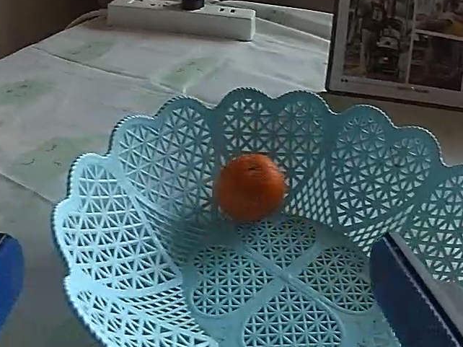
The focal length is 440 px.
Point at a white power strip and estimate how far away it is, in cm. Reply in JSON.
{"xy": [223, 22], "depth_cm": 53.3}
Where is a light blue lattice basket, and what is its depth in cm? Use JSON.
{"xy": [255, 324], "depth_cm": 19.1}
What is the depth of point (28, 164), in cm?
29.8
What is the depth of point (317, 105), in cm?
28.0
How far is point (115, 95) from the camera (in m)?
0.392
